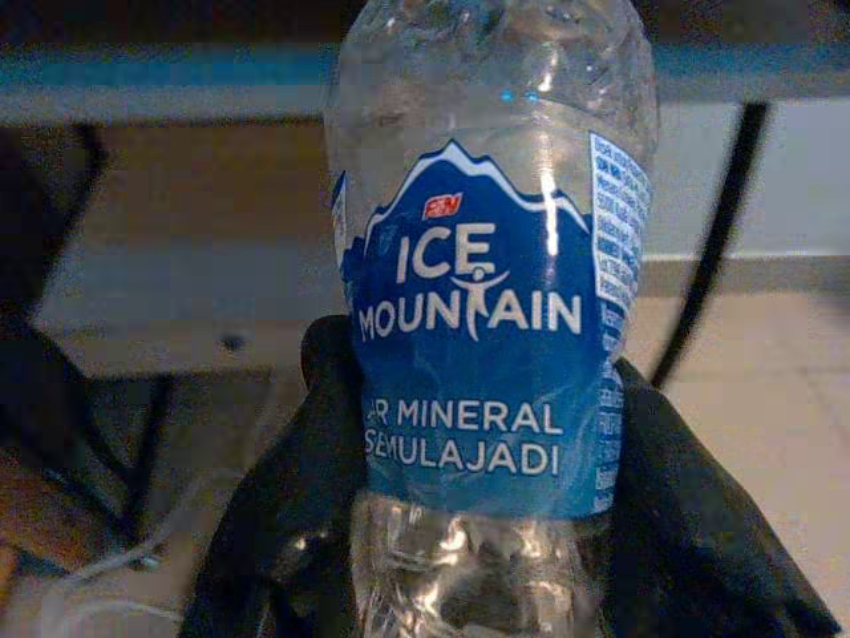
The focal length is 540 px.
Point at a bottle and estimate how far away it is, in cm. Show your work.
Pixel: (492, 125)
Edge pixels: (352, 319), (627, 319)
Span in the image = 627 - 352 = 275 px
Physical span ≈ 3.5 cm
Distance from the camera = focal length × physical span / span in the image = 540 × 3.5 / 275 = 6.9 cm
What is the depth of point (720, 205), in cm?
38.4
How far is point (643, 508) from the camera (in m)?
0.063
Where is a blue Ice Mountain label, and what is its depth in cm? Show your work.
Pixel: (485, 335)
Edge pixels: (472, 511), (491, 159)
Span in the image = √((491 - 472)² + (511 - 159)²) = 353 px
Physical span ≈ 4.0 cm
Distance from the camera = focal length × physical span / span in the image = 540 × 4.0 / 353 = 6.1 cm
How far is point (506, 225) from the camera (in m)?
0.062
